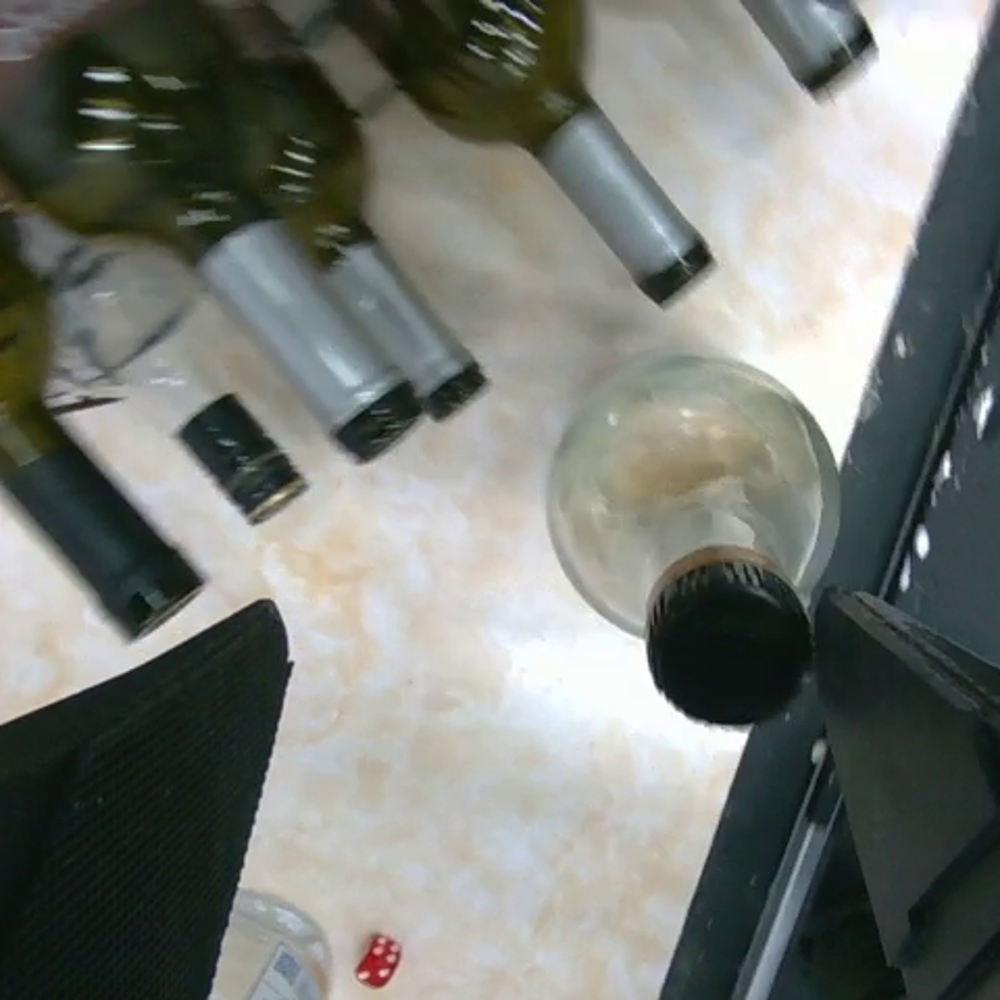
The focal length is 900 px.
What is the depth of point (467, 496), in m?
0.414
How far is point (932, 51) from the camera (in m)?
0.359
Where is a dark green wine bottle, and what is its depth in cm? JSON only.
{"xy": [303, 151], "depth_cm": 32.5}
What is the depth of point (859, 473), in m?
0.400
